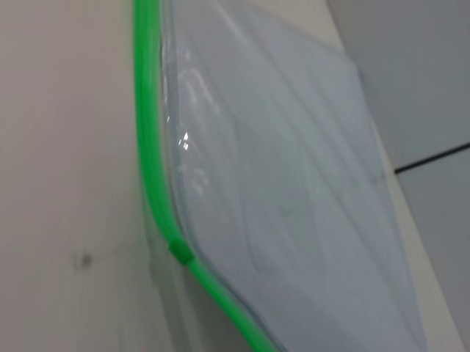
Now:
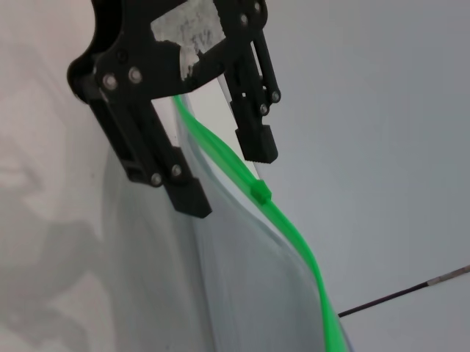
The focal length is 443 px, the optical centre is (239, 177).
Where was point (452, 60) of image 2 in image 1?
out of view
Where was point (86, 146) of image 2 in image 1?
out of view
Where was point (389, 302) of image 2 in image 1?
out of view
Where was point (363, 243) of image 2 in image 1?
[455, 77]
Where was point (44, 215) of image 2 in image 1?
out of view
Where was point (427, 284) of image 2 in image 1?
out of view
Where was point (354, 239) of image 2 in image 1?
[443, 74]
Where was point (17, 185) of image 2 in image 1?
out of view
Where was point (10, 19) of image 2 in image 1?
out of view
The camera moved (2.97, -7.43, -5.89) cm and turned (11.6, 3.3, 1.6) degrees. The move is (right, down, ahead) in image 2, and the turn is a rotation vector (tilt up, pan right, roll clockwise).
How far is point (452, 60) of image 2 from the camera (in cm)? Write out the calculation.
In image 1: out of view, so can't triangulate
Depth ≈ 39.2 cm
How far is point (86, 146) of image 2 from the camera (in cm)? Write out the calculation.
In image 1: out of view, so can't triangulate
Depth ≈ 35.2 cm
